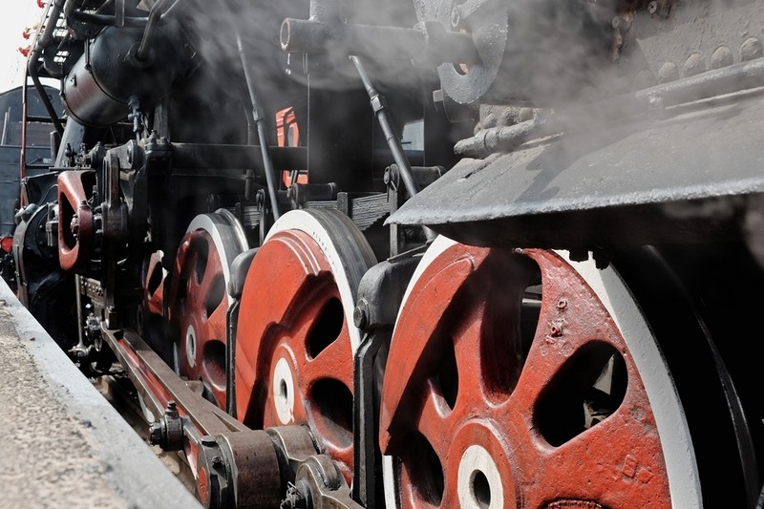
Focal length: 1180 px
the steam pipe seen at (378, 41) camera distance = 4.6m.
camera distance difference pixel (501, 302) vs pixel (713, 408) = 0.9m.
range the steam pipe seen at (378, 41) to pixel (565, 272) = 1.3m.
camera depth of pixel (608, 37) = 4.5m.
